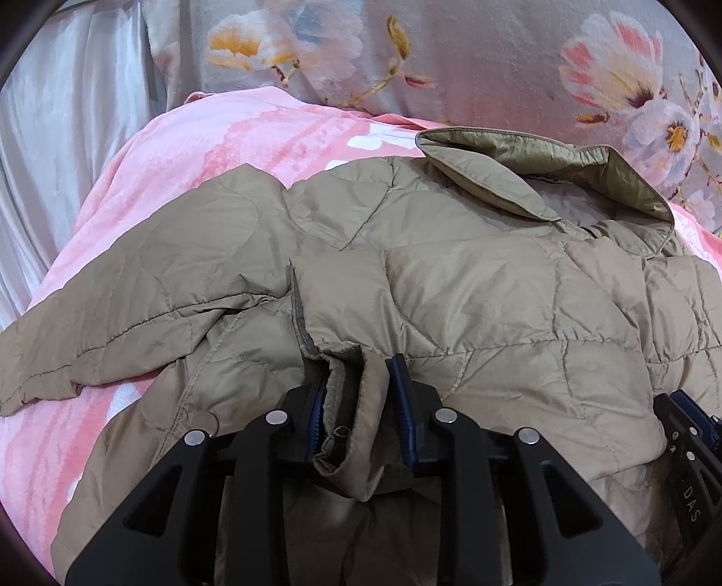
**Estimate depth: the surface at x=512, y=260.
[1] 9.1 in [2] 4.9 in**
[2]

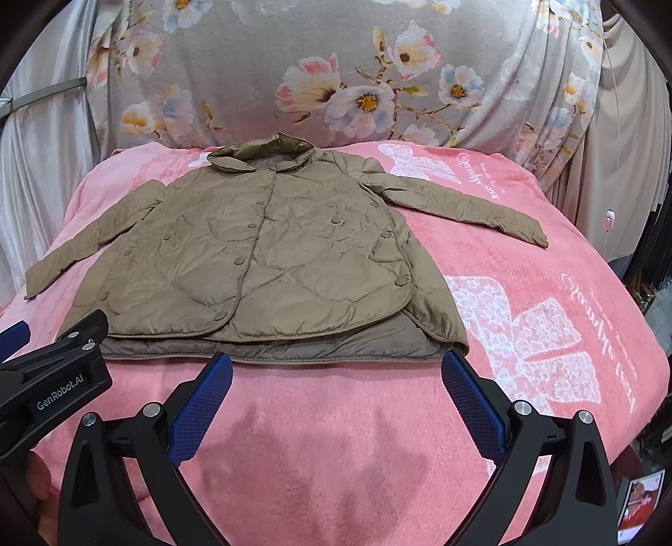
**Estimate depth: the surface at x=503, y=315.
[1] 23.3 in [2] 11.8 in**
[2]

